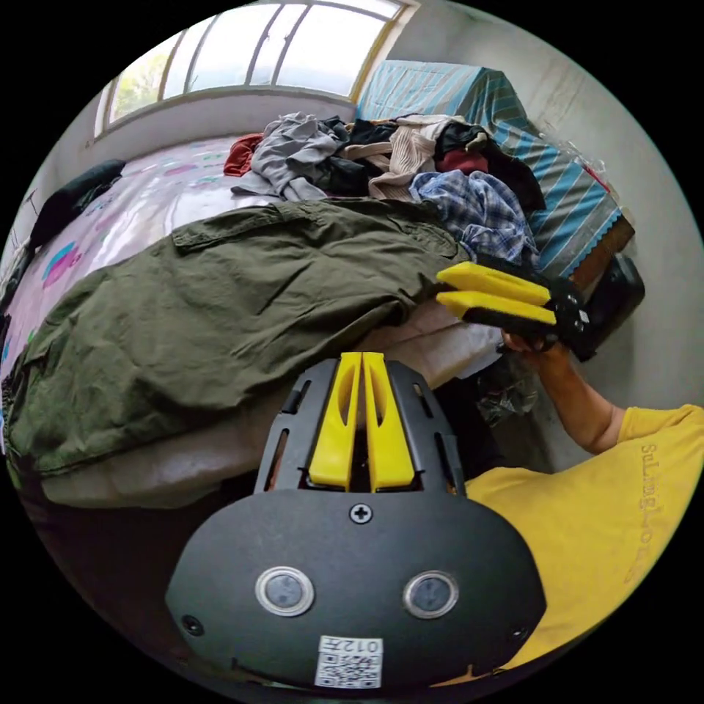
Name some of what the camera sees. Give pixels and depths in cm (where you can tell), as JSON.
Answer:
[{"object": "blue plaid shirt", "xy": [481, 209], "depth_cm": 43.6}, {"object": "green pants", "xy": [219, 293], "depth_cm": 19.6}, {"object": "striped cover", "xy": [468, 95]}]

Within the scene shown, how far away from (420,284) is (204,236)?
337 millimetres

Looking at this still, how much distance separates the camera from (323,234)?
30.5 cm

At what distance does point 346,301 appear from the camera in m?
0.224

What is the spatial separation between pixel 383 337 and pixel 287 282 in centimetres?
13.9

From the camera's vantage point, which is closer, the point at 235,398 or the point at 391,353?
the point at 235,398

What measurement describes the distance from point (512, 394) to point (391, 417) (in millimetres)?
1471

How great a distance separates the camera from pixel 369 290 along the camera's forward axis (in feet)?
0.796

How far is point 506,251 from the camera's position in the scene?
0.426 metres

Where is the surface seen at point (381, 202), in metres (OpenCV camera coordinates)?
(0.068, -0.374, 0.415)

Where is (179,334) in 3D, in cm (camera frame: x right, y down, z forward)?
(-16.9, -2.4, 15.8)

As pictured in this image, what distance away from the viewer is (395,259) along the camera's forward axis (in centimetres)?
29.4

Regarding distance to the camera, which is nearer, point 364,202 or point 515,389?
point 364,202

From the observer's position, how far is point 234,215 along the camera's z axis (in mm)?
264

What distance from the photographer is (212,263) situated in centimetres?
21.1

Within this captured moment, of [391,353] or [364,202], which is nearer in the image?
[391,353]

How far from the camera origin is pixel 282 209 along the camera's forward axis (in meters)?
0.291

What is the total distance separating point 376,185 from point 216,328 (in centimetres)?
60.4
